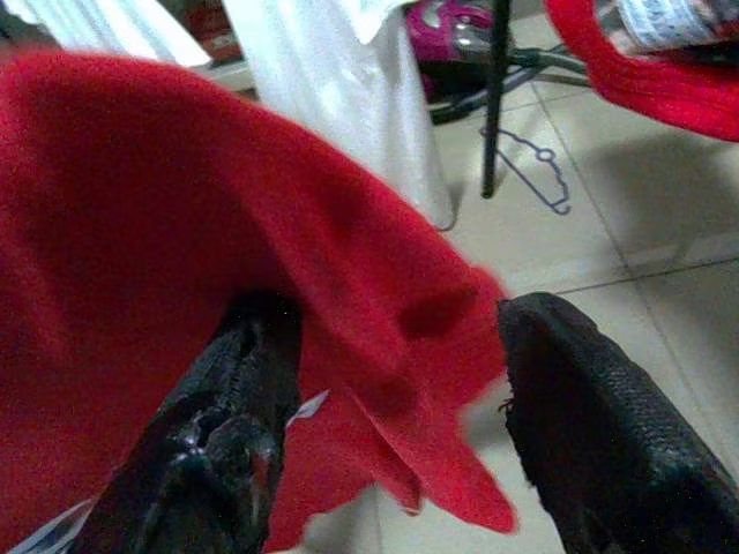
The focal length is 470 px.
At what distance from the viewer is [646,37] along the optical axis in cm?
21.2

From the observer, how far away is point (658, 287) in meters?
0.865

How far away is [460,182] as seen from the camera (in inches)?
42.21

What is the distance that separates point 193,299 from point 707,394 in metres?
0.930

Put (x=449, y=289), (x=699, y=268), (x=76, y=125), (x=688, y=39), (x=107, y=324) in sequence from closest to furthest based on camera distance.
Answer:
(x=76, y=125) → (x=107, y=324) → (x=449, y=289) → (x=688, y=39) → (x=699, y=268)

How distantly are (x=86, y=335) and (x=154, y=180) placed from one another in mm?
32

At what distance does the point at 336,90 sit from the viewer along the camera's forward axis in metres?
0.802

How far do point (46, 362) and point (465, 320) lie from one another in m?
0.087

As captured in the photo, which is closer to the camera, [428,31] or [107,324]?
[107,324]

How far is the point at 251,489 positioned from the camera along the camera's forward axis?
0.201 ft

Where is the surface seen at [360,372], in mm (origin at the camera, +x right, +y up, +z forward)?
(-2, -23, 105)

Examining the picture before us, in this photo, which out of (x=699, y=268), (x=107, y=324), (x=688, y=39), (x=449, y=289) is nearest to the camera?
(x=107, y=324)

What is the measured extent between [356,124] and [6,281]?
0.823 meters

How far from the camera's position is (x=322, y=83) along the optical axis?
0.810m

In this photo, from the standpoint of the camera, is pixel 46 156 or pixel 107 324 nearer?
pixel 46 156

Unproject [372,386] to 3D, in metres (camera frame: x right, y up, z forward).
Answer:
(0.001, -0.027, 0.109)

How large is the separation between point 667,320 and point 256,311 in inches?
37.57

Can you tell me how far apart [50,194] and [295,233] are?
0.116 ft

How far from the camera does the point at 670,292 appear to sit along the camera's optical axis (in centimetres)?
85.9

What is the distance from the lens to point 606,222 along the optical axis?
943 millimetres

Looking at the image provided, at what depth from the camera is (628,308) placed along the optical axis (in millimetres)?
858

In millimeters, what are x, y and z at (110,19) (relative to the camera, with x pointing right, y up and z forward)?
(-299, 291, 535)

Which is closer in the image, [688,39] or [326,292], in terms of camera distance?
[326,292]
